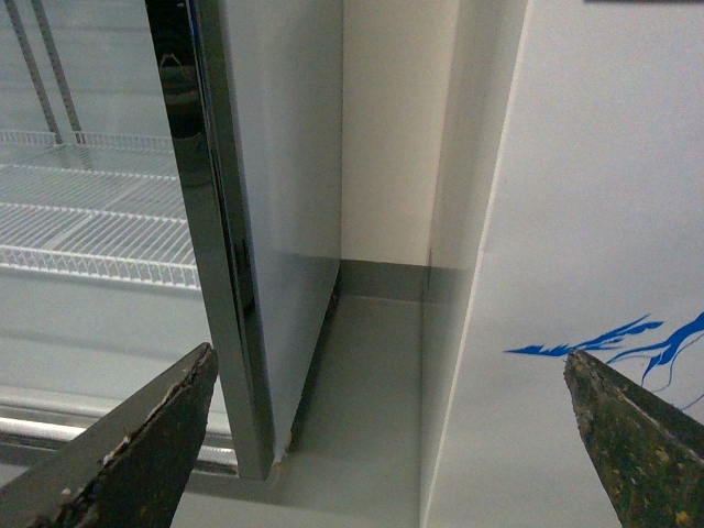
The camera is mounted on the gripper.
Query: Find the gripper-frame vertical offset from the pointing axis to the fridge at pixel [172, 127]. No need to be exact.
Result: 3 mm up
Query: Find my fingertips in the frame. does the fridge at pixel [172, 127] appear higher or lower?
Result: higher
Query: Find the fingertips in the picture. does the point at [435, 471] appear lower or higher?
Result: lower
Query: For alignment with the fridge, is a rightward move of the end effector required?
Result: no
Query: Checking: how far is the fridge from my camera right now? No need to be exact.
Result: around 306 mm
